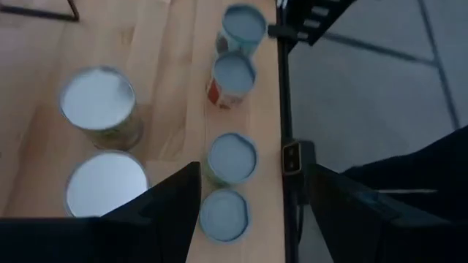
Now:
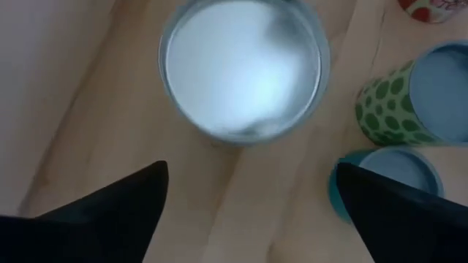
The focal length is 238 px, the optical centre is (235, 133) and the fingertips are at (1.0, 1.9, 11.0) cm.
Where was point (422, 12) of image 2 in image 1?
[222, 105]
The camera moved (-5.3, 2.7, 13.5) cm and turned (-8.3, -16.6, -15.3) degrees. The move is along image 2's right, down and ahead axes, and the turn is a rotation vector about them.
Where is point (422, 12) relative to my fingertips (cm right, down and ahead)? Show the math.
Match in image 1: (222, 105)
Lens distortion: small
Corrected for the turn = (222, 105) rotated by (8.3, 16.6, 15.3) degrees = (305, 75)
Parallax in x = 305 − 422 = -117 px
Pixels from centre = 305 − 235 = 70 px
Depth = (focal length × move right − pixels from centre × move ahead) ÷ parallax = (238 × (-5.3) − 70 × 13.5) ÷ (-117) = (-1261.4 − 945) ÷ (-117) = -2206.4 ÷ (-117) = 18.9 cm
Right of the camera ≈ 15.1 cm
Down from the camera ≈ -9.9 cm
From the fingertips = (right, down, depth) − fingertips = (15.1, -9.9, 18.9) − (1.0, 1.9, 11.0) = (14.1, -11.8, 7.9) cm
Would closing now pinch that exact spot? no
